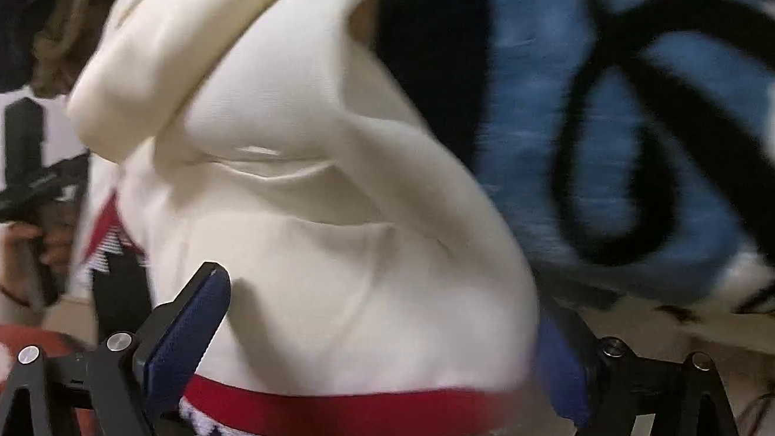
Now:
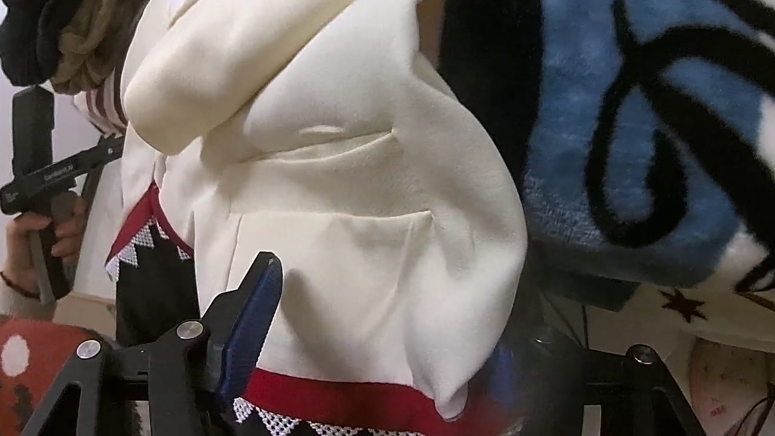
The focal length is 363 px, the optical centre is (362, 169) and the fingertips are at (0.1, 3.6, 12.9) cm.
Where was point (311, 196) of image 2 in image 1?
[258, 202]
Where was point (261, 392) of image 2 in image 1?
[219, 406]
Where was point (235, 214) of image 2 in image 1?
[186, 220]
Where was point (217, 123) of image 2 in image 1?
[159, 127]
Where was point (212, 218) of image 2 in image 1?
[165, 225]
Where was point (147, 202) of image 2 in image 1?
[110, 209]
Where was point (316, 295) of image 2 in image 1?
[267, 306]
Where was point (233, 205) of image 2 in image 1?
[184, 211]
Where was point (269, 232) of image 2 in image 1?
[219, 239]
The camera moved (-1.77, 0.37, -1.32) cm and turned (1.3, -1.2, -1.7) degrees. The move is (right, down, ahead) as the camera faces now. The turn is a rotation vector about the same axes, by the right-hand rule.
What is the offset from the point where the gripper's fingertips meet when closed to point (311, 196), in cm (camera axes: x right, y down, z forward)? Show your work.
Same point in image 1: (258, 202)
Lens distortion: too large to triangulate
Depth ≈ 12.9 cm
Right of the camera = (x - centre x) * depth / focal length = (311 - 362) * 12.9 / 363 = -1.8 cm
Down from the camera = (y - centre y) * depth / focal length = (196 - 169) * 12.9 / 363 = 1.0 cm
Offset = (right, down, depth) - fingertips = (-1.8, 1.0, 12.9) - (0.1, 3.6, 12.9) = (-1.9, -2.6, 0.0) cm
Between the fingers? no
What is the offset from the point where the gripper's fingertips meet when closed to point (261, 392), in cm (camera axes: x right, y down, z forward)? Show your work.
Same point in image 1: (219, 406)
Lens distortion: too large to triangulate
Depth ≈ 11.4 cm
Right of the camera ≈ -3.8 cm
Down from the camera ≈ 8.4 cm
Offset = (right, down, depth) - fingertips = (-3.8, 8.4, 11.4) - (0.1, 3.6, 12.9) = (-3.9, 4.8, -1.5) cm
Between the fingers? no
